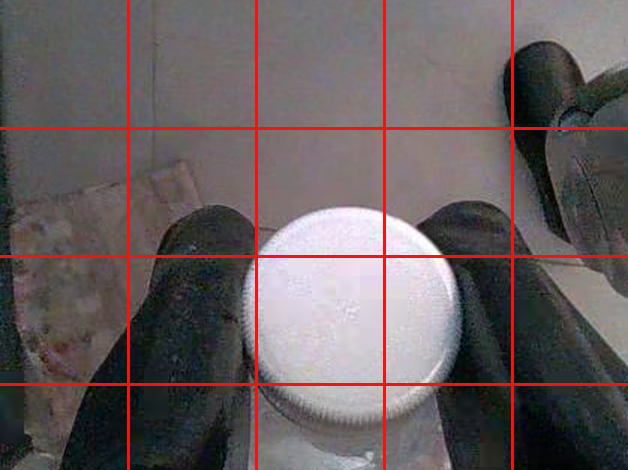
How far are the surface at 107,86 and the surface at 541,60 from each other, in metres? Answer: 0.483 m
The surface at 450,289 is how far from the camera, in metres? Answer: 0.077 m
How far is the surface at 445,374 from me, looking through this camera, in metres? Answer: 0.074 m
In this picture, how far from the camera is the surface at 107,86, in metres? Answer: 0.709 m
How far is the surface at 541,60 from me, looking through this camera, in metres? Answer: 0.598 m
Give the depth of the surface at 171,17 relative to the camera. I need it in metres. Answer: 0.673 m
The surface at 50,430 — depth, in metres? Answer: 0.863 m
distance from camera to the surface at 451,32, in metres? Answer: 0.621 m
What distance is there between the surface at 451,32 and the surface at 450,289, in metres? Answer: 0.599 m
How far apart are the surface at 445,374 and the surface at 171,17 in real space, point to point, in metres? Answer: 0.677 m
